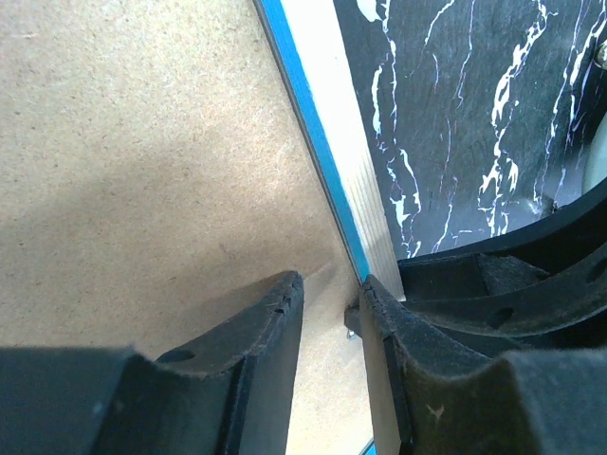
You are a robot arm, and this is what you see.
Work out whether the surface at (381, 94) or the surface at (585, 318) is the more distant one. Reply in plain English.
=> Of the surface at (381, 94) and the surface at (585, 318), the camera is farther from the surface at (381, 94).
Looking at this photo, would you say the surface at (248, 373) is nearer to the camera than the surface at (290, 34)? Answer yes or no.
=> Yes.
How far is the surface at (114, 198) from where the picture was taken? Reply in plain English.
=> The distance from the camera to the surface at (114, 198) is 98 mm.
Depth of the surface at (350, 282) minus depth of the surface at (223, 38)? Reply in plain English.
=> Taking the surface at (223, 38) as the reference, the surface at (350, 282) is farther away by 78 mm.
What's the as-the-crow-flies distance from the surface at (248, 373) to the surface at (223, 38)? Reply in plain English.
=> The distance from the surface at (248, 373) to the surface at (223, 38) is 76 mm.
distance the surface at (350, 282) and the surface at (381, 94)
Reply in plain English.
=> The surface at (381, 94) lies at a distance from the surface at (350, 282) of about 79 mm.
